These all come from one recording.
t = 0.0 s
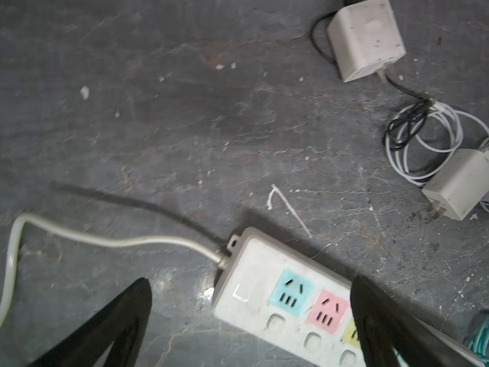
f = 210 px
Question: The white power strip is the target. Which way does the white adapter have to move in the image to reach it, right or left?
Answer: left

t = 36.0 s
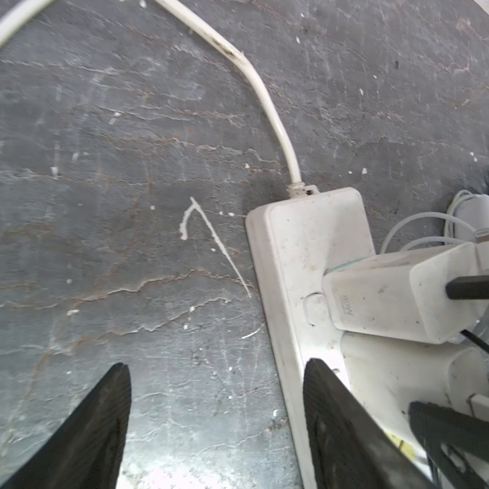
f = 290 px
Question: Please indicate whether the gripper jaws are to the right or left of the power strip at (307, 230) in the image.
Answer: left

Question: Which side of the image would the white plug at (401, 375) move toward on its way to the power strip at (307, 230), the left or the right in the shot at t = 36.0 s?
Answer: left

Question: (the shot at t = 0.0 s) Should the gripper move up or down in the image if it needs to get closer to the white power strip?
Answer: down

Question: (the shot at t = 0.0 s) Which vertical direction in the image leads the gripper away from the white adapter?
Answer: down

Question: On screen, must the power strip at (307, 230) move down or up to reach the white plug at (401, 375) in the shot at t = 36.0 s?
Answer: down

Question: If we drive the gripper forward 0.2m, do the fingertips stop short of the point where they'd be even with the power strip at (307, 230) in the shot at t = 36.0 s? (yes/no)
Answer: no

